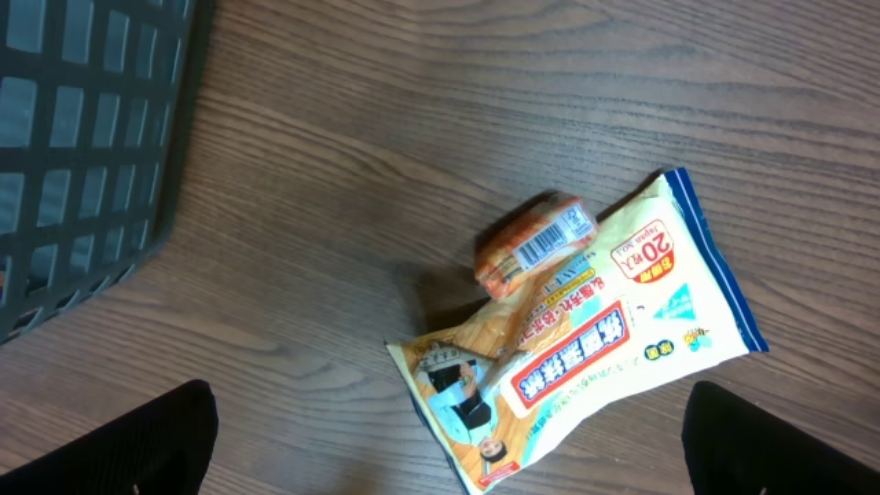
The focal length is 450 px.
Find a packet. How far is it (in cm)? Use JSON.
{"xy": [624, 316], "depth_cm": 28.2}
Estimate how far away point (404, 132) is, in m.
0.298
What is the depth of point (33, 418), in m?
0.362
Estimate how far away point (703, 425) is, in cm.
7.9
